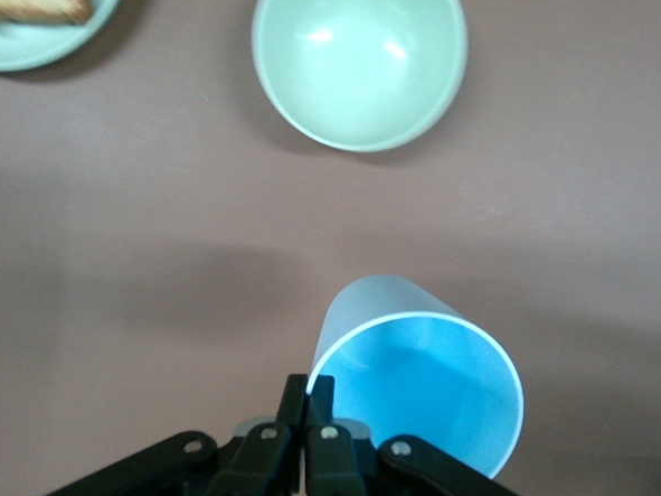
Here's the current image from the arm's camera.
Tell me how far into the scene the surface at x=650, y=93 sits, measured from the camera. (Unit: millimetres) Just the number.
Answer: 341
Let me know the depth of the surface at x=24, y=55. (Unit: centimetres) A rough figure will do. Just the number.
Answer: 31
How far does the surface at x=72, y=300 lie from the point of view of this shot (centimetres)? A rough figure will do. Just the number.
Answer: 35
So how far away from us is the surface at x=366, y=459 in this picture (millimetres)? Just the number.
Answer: 113
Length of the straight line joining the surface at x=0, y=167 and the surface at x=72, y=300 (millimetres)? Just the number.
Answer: 114
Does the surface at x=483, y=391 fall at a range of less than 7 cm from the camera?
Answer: No.
